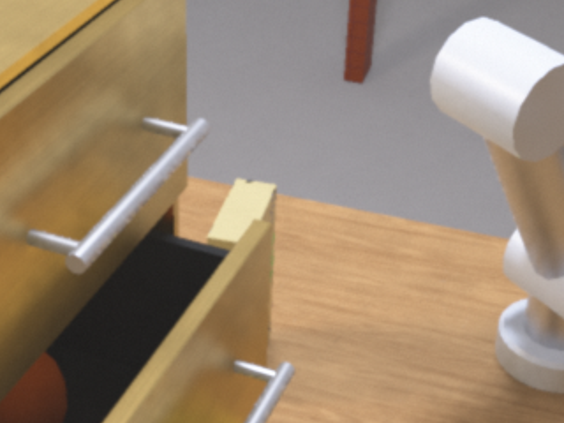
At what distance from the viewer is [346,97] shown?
9.397 feet

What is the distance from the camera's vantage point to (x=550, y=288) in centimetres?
102.8

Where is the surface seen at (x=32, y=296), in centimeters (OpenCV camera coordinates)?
(-12.3, 4.2, 58.4)

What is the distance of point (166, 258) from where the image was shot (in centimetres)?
76.8

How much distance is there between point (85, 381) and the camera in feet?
2.697

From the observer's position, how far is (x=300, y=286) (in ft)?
3.915

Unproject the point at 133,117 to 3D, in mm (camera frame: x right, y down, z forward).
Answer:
(-81, -51, 643)

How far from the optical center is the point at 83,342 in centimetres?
84.1

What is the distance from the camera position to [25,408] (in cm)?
71.4

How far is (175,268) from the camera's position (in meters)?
0.770

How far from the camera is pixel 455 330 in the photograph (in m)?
1.145
